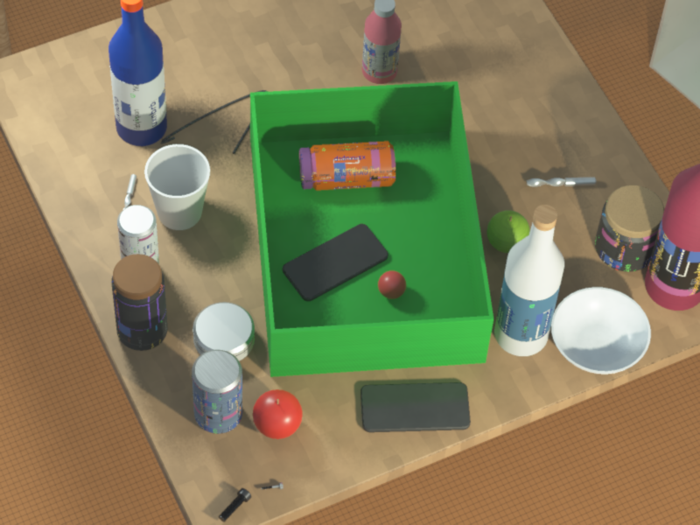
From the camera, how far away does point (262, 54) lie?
3.257 metres

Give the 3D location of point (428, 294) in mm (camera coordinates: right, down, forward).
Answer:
(111, 45, 3036)

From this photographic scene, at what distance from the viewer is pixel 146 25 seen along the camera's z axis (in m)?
2.983

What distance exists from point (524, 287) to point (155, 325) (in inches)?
19.94

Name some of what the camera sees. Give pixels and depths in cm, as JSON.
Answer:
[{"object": "can", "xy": [137, 232], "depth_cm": 291.8}]

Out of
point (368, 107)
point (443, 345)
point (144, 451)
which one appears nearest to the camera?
point (443, 345)

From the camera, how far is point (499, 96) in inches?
127.18

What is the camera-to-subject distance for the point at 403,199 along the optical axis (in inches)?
122.85

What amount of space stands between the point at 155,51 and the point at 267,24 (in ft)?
1.075

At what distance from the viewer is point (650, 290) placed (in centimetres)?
304.0

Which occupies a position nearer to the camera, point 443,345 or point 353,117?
point 443,345

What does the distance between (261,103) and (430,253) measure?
1.068 ft

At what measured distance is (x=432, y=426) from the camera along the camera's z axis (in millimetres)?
2917

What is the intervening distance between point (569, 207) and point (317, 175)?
0.373 m

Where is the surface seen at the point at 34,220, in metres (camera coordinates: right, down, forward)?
(-0.582, -0.077, 3.955)

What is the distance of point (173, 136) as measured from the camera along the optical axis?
316.4 cm

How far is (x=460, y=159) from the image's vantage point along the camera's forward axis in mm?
3072

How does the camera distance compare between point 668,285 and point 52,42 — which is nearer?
point 668,285
